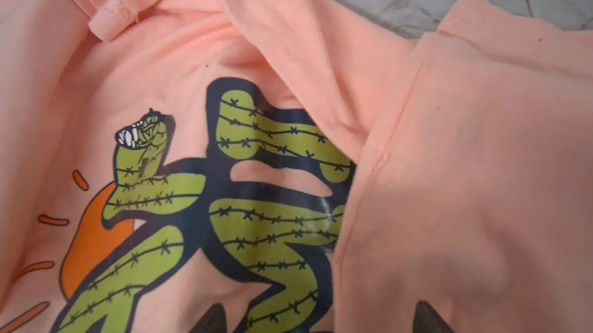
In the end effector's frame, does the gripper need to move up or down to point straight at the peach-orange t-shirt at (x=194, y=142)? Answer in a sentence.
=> In the gripper frame, pointing straight at the peach-orange t-shirt at (x=194, y=142) requires the gripper to move up.
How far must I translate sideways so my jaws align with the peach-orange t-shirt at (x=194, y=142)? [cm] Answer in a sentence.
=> The side offset from the fingertips to the peach-orange t-shirt at (x=194, y=142) works out to 4.8 centimetres to the left.
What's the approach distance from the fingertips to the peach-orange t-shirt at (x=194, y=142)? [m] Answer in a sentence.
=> Projected onto the approach axis, the distance from the fingertips to the peach-orange t-shirt at (x=194, y=142) comes to 0.041 metres.
